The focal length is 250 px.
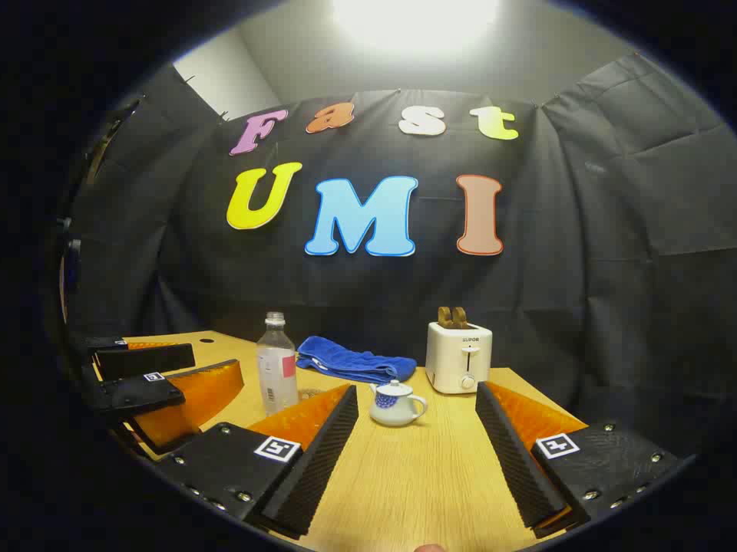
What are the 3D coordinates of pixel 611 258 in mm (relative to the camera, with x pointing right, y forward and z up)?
(734, 469, 71)

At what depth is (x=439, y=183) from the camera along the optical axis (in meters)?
0.74

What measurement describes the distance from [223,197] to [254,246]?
31.8 cm

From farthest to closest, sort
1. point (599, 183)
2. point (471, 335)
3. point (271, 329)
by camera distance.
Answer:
1. point (599, 183)
2. point (471, 335)
3. point (271, 329)

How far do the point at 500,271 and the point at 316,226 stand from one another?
613mm

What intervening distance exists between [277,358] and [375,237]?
1.715 feet

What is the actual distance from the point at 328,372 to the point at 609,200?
42.24 inches

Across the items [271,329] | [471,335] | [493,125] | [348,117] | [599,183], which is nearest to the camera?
[271,329]

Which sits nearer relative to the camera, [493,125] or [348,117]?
[493,125]

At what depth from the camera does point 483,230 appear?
2.289 feet

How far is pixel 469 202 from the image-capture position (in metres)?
0.71

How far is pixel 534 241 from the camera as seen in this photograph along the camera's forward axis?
2.123 ft

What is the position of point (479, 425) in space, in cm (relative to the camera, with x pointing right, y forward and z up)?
(16.8, 29.8, -28.1)

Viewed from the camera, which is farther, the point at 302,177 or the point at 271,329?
the point at 302,177

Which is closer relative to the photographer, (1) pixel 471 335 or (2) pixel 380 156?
(1) pixel 471 335

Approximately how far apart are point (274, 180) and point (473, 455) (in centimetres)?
103.9

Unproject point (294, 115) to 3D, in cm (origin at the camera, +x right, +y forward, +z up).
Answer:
(-40.9, 90.9, 87.6)

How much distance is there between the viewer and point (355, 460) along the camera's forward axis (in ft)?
0.74

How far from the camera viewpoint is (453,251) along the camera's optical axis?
0.70 m

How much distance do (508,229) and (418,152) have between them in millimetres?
451

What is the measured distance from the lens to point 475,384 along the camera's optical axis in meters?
0.42

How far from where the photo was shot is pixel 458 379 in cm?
43.3

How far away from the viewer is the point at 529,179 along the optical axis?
68.4cm
